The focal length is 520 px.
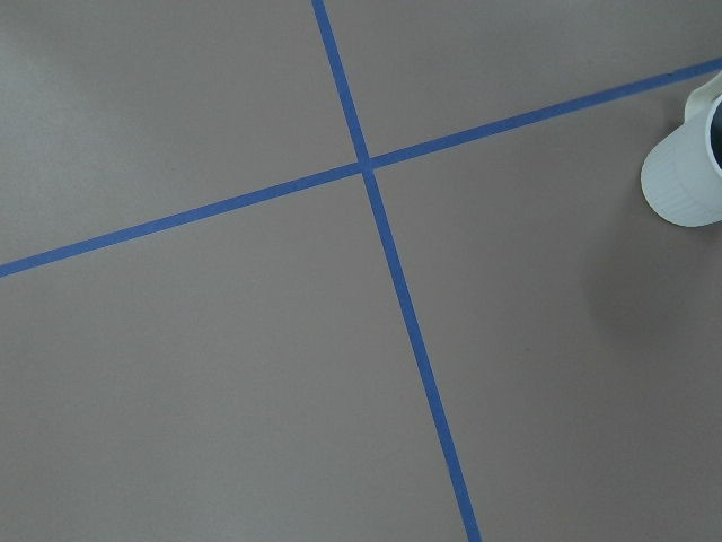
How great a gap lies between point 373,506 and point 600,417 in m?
0.19

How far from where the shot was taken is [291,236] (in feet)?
1.45

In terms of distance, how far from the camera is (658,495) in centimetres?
41.0

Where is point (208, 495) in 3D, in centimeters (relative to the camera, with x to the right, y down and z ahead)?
(-12.4, 17.9, 42.4)

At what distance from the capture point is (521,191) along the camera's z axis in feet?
1.43

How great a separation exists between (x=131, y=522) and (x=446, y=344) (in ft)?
0.96

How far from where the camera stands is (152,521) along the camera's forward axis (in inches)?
16.69

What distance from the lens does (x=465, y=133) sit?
1.452 feet

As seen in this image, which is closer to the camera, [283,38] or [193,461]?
[193,461]

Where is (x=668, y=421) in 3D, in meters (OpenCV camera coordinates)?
(0.243, 0.117, 0.415)

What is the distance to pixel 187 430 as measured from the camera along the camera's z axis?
1.409 feet

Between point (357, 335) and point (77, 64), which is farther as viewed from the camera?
point (77, 64)

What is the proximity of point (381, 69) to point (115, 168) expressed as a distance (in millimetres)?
245

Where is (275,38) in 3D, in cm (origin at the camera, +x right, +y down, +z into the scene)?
(-7.5, -20.5, 45.7)

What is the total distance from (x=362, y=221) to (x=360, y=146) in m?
0.07

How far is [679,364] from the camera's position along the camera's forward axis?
0.42 meters

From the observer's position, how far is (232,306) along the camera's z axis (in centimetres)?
43.7

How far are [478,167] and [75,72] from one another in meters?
0.36

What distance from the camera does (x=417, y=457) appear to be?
420mm

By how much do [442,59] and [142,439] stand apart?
40.5 centimetres
